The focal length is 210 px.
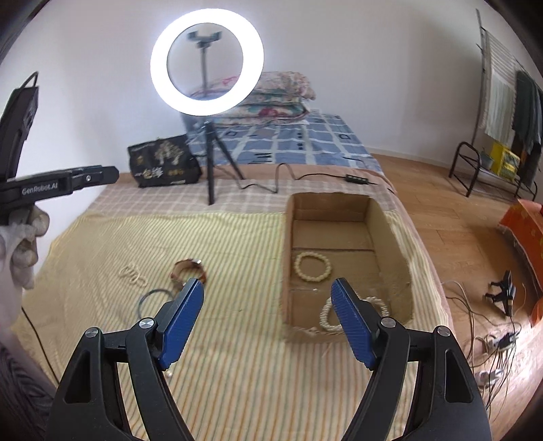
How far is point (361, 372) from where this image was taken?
194mm

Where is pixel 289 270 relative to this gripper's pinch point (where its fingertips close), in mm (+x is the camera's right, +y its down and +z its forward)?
(34, 33, 186)

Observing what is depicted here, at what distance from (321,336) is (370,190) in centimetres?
42.0

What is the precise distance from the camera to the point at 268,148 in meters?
0.819

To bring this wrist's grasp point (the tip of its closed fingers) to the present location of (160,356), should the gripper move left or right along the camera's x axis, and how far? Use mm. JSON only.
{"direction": "left", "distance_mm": 39}

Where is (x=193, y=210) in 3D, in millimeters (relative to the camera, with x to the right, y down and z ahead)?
(-175, -36, 474)

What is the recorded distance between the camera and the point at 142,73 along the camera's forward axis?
0.650m

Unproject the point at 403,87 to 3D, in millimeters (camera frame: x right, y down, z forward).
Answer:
(1070, -1092, 1113)

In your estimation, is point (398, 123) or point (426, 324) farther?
point (398, 123)

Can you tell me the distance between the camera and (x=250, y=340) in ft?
0.808

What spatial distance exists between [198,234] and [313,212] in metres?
0.233

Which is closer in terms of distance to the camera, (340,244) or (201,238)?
(340,244)

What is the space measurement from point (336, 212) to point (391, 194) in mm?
214

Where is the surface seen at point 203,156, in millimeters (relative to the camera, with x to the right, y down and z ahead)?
(-250, -270, 757)

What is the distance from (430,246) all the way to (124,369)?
3.660ft

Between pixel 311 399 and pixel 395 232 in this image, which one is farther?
pixel 395 232

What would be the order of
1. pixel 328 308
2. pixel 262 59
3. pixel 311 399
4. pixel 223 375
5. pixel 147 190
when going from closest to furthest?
pixel 311 399 < pixel 223 375 < pixel 328 308 < pixel 262 59 < pixel 147 190

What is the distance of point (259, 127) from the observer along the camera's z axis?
3.536ft

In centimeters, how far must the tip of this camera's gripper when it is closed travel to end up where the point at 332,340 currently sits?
16.3

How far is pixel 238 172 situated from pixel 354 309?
1.719 feet

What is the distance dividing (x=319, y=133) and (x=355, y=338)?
106.6 centimetres

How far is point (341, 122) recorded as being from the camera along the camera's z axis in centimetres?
118.7

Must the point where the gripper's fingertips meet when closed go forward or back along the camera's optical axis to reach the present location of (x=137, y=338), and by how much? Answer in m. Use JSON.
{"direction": "back", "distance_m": 0.071}

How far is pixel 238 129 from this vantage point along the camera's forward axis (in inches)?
42.19

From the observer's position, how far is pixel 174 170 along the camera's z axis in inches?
21.83

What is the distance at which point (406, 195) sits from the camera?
1066 mm

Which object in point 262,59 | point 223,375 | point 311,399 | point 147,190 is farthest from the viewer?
point 147,190
